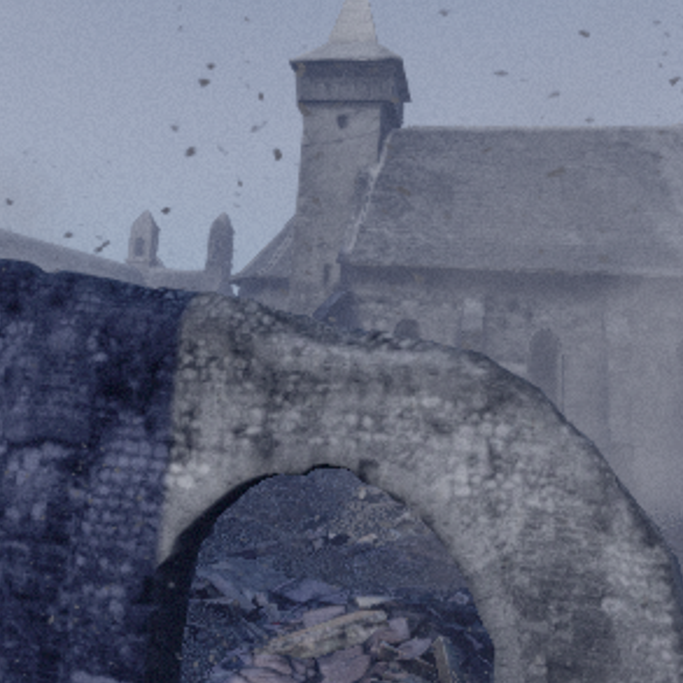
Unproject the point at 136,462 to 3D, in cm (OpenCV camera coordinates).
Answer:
(-186, 104, 687)

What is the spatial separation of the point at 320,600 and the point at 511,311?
560 inches

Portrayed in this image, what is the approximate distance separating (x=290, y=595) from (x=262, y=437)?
6.57m

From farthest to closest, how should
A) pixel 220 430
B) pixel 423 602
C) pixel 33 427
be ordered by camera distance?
pixel 423 602 → pixel 33 427 → pixel 220 430

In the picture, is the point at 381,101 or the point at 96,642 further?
the point at 381,101

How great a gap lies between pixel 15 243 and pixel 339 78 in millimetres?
19481

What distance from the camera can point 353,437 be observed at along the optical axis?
20.7ft

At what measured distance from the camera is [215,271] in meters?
49.1

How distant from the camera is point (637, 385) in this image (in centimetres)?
2344

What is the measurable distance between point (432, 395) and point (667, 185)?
22.8 meters

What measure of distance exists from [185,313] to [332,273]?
69.3 feet

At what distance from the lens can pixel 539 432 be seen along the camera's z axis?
233 inches

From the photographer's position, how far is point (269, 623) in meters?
11.6

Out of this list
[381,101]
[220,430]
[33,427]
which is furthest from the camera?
[381,101]

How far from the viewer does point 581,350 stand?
23771 mm

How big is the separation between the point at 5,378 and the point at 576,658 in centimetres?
549

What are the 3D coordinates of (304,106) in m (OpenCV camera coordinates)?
(-1.53, -9.54, 28.80)

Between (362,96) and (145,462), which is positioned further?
(362,96)

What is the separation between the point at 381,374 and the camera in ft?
20.6

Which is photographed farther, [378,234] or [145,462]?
[378,234]

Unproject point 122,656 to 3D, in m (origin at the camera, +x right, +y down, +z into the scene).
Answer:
(-1.90, 2.64, 6.82)

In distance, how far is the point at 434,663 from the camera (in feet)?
31.0

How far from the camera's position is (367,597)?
450 inches
